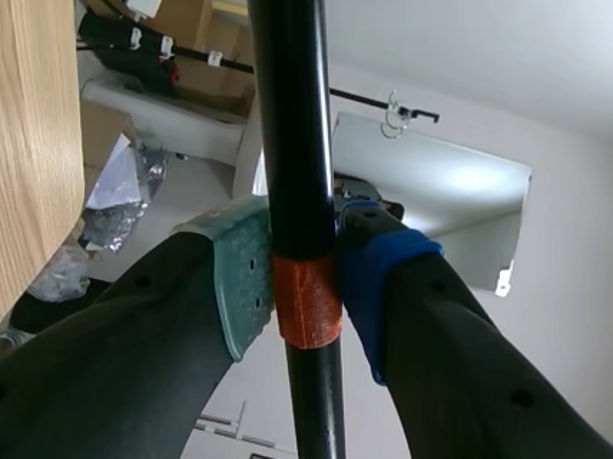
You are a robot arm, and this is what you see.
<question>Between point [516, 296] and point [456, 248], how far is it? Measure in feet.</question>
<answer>1.1</answer>
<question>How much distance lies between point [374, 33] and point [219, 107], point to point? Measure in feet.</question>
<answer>2.3</answer>
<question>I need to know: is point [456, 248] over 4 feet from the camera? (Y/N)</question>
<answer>Y</answer>
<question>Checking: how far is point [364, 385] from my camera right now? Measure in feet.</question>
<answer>7.7</answer>
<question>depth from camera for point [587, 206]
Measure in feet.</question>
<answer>7.9</answer>
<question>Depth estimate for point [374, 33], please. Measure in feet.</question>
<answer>6.9</answer>
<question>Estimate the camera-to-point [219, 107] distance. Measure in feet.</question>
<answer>7.6</answer>
